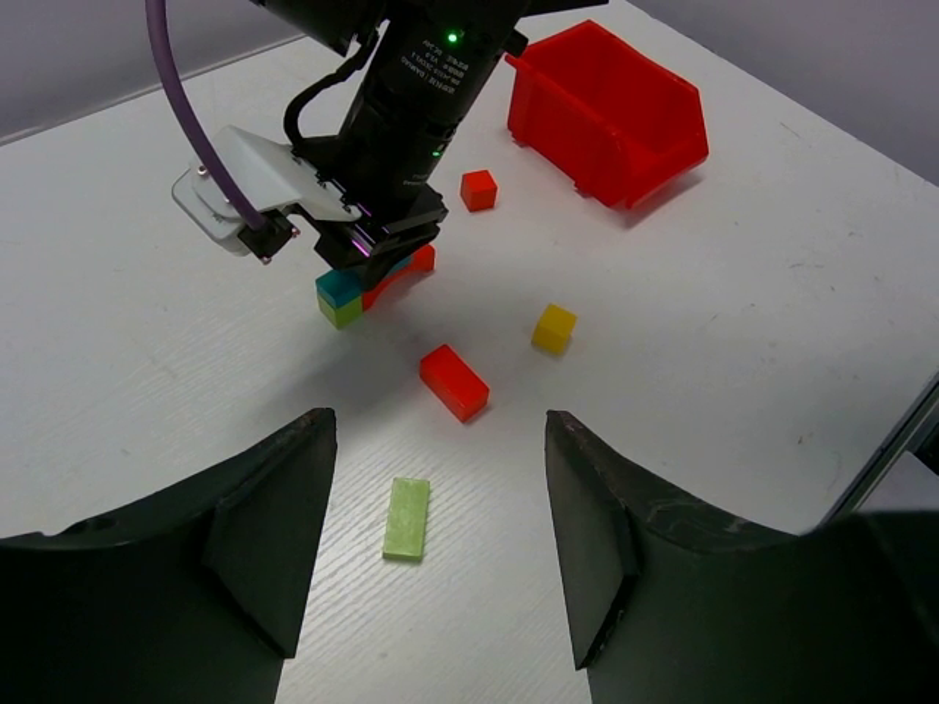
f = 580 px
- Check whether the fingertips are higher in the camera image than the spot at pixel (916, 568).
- yes
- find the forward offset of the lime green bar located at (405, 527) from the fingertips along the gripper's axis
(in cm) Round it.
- 7 cm
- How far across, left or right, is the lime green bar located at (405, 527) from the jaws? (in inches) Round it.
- 1 in to the left
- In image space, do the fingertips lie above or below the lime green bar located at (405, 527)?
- above
